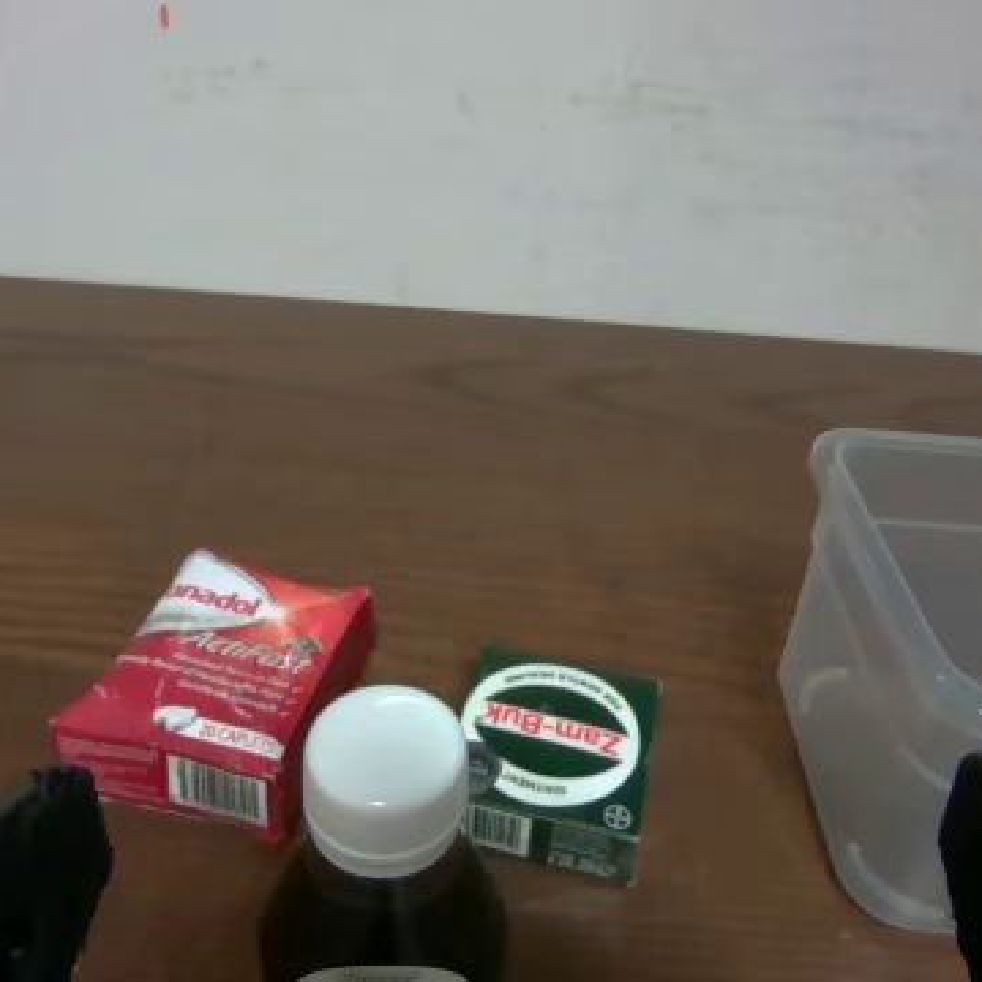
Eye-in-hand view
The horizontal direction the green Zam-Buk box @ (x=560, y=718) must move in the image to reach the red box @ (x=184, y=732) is left.
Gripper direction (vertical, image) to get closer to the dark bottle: down.
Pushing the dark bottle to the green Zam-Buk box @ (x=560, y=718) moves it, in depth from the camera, farther
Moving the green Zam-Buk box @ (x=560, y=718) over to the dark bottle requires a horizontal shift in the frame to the left.
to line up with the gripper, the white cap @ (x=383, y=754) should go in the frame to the right.
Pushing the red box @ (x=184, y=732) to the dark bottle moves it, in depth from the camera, closer
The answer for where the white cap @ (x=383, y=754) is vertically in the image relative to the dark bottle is up.
